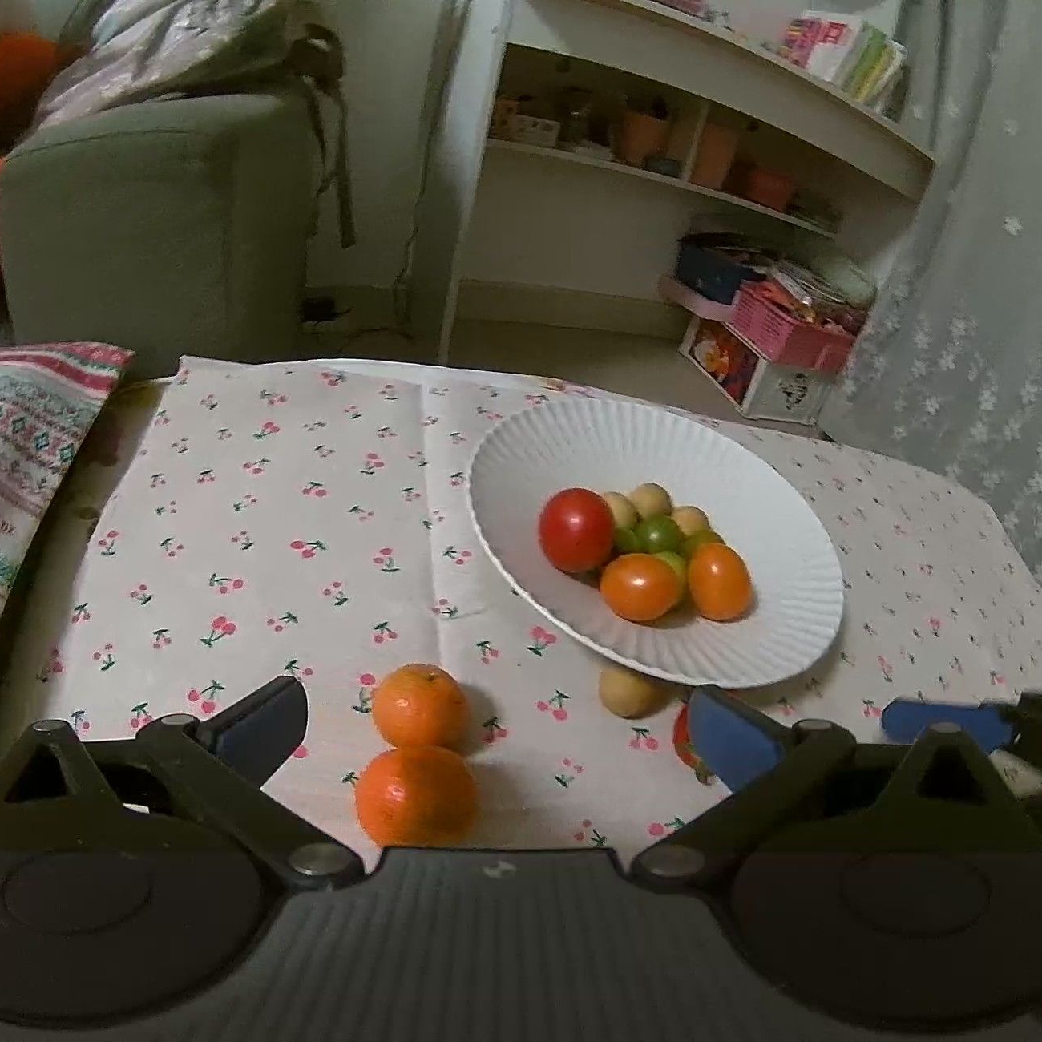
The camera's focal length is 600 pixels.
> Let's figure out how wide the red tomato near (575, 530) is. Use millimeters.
36 millimeters
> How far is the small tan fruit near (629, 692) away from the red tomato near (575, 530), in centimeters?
7.5 centimeters
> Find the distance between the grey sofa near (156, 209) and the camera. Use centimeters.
29.3 centimeters
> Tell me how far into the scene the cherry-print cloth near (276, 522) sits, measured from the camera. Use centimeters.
30.5 centimeters
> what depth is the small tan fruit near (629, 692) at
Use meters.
0.249 meters
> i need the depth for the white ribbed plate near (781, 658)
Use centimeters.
25.0 centimeters
